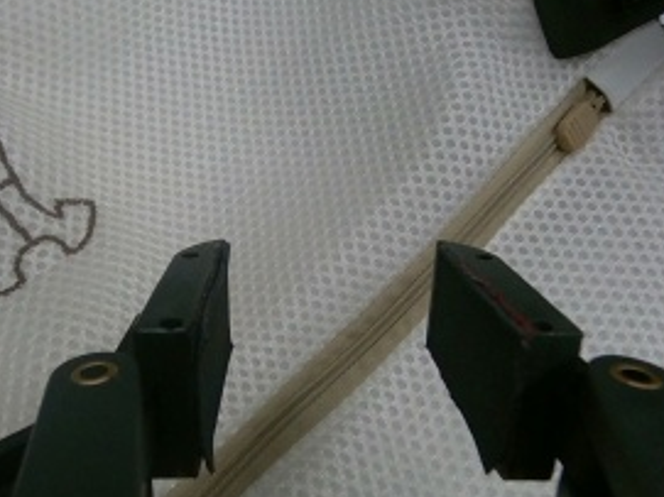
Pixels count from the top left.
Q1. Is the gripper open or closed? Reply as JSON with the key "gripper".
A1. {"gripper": "open"}

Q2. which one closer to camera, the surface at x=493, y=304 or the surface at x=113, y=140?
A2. The surface at x=493, y=304

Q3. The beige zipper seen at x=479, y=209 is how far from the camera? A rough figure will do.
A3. 7 in

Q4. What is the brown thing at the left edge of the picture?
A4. A brown stitched outline design

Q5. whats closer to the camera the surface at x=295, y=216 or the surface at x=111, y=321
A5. The surface at x=111, y=321

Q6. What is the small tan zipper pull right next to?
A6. It is next to the pale strip covering the upper end of the zipper.

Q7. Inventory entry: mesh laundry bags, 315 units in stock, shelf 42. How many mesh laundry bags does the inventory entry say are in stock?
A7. The entry says 315 units are in stock.

